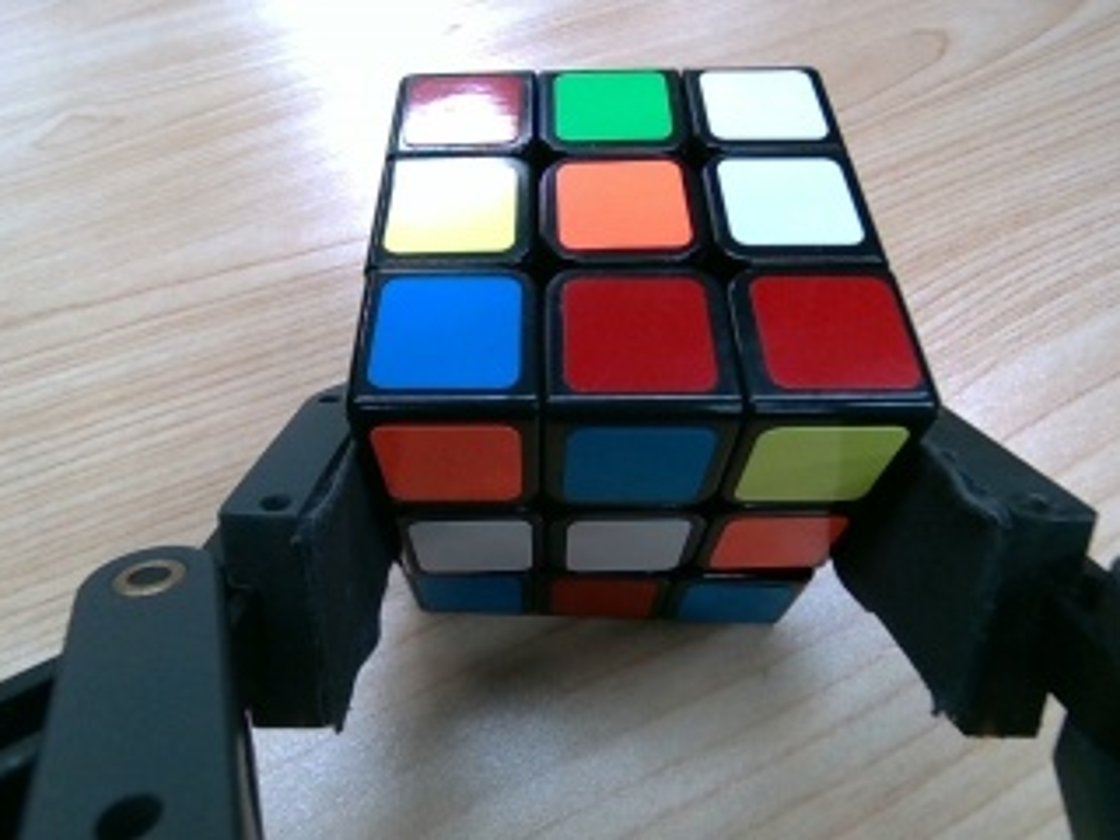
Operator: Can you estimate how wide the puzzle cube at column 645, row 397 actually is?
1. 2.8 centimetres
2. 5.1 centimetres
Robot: 2
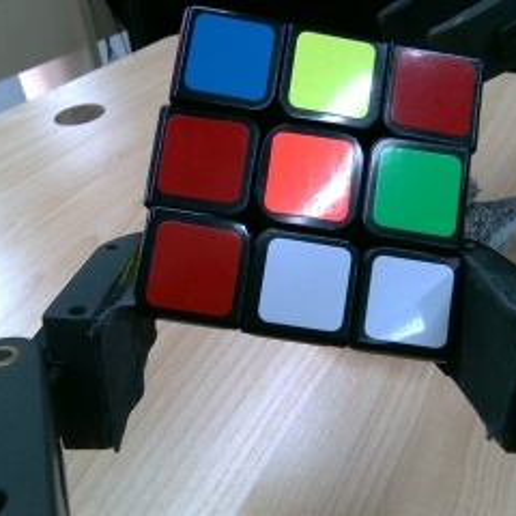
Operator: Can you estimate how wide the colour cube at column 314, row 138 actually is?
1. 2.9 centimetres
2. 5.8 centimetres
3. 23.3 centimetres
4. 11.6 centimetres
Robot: 2
